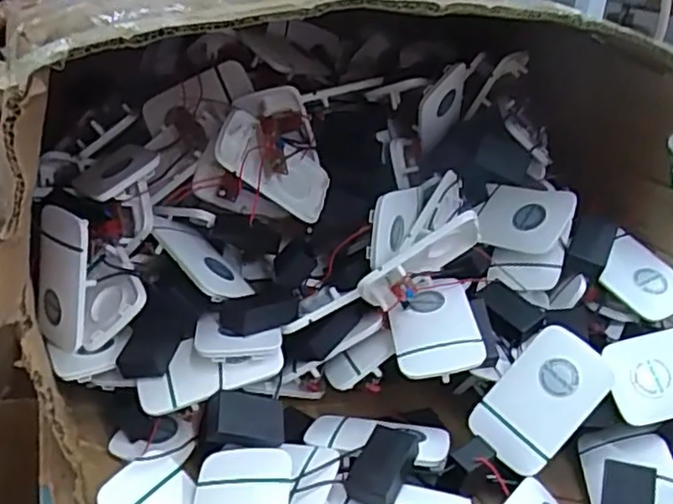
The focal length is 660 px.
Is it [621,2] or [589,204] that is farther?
[621,2]

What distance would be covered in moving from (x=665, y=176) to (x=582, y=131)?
9.8 centimetres

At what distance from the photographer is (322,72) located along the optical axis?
614 mm

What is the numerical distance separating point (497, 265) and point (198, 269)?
236 millimetres

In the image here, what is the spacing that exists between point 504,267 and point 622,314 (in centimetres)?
9.6

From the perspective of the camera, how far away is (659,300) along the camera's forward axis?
19.73 inches

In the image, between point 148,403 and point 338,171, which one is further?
point 338,171

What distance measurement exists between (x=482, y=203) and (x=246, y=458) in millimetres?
292

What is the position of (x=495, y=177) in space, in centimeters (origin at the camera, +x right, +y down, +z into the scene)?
(13.8, -6.4, 57.5)

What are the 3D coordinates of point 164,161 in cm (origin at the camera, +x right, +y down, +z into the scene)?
(-13.8, -7.3, 53.5)

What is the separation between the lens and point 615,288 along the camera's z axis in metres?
0.512

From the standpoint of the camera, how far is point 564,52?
0.622 m

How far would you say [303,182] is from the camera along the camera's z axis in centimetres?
53.2

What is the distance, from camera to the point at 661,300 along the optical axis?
0.500 m

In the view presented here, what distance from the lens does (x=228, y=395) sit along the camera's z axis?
0.430 meters

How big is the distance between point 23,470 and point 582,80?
3.712ft

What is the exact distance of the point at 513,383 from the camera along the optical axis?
46.0 cm

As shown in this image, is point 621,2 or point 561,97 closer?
point 561,97

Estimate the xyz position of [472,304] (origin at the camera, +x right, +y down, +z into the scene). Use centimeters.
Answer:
(10.0, 3.9, 48.9)

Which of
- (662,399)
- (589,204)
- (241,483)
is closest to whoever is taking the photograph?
(241,483)

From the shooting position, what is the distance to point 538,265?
1.687ft

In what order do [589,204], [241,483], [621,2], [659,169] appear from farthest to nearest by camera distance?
[621,2]
[589,204]
[659,169]
[241,483]

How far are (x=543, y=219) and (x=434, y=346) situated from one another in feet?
0.488
